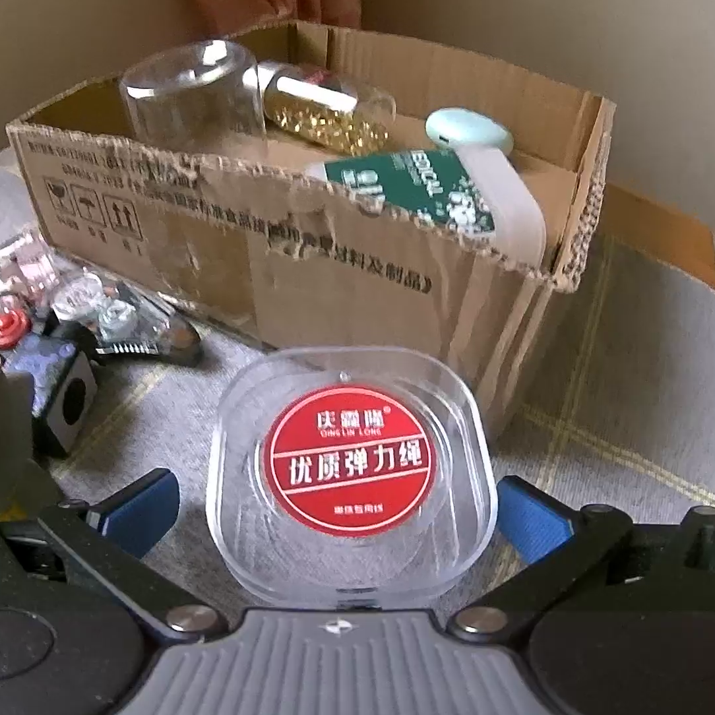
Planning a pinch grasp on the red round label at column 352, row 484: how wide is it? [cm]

4.4 centimetres

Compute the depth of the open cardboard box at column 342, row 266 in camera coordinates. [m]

0.140 metres

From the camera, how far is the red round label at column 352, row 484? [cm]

11.8 centimetres

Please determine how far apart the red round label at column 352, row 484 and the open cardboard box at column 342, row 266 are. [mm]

62 millimetres

